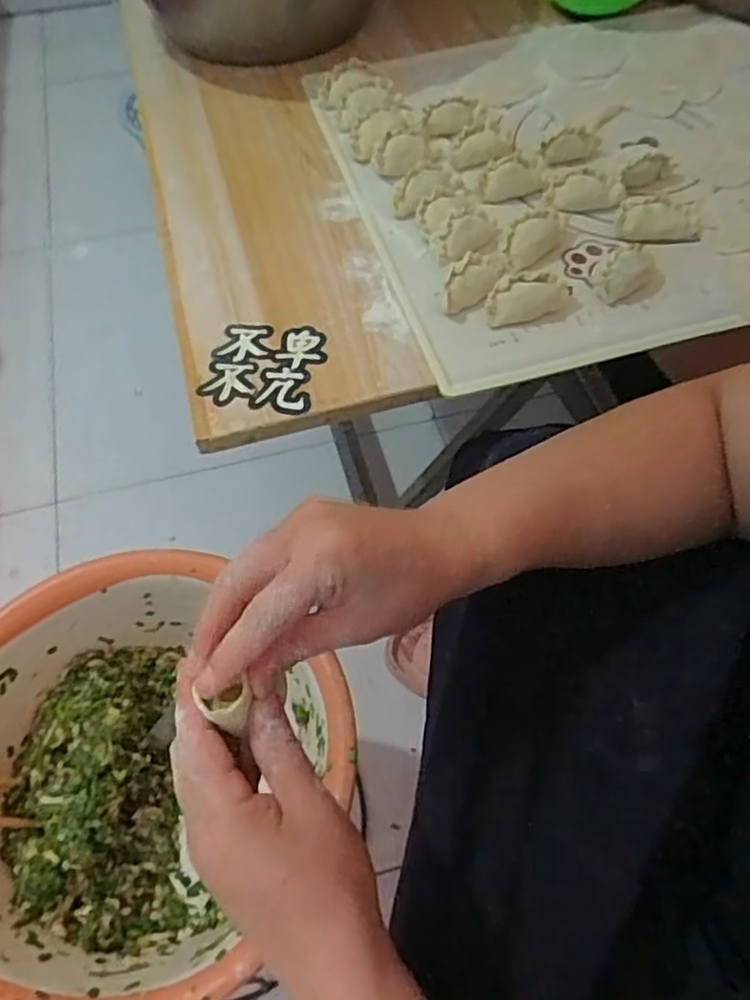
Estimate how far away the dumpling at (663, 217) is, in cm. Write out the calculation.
Edge pixels: (616, 219), (701, 223)
True size ≈ 6.2 cm
Apparent size = √((701 − 616)² + (223 − 219)²) = 85 px
Focal length ≈ 680 px
Distance = focal length × true size / apparent size = 680 × 6.2 / 85 = 49.6 cm
